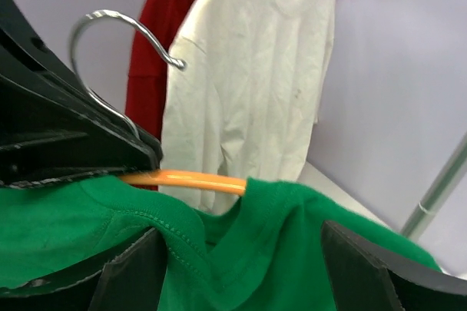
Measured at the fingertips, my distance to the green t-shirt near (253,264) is 2 centimetres.
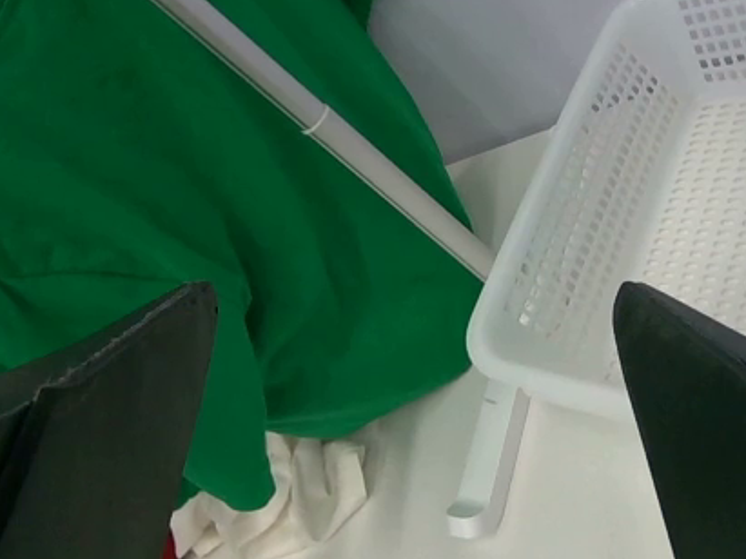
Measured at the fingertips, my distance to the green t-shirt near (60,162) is 31 centimetres.
